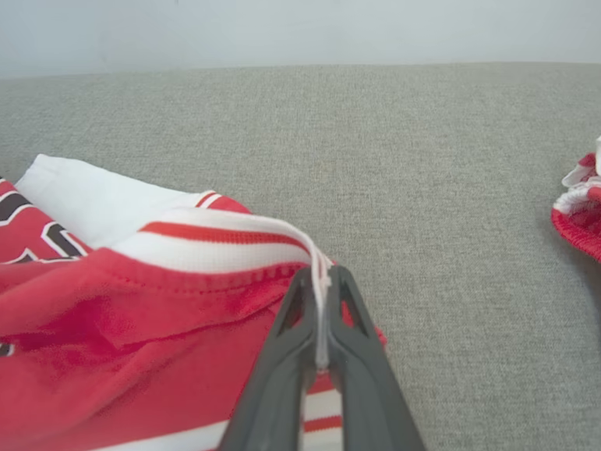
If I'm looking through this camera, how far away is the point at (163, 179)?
23.7 cm
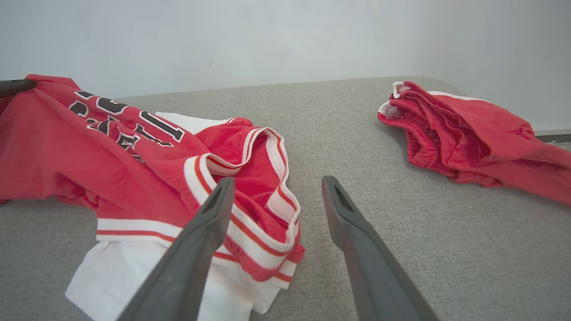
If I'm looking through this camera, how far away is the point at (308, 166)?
21.8 cm
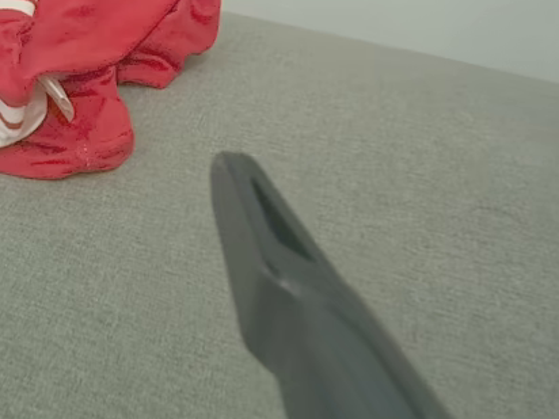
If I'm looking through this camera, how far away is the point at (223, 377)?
25.2 cm
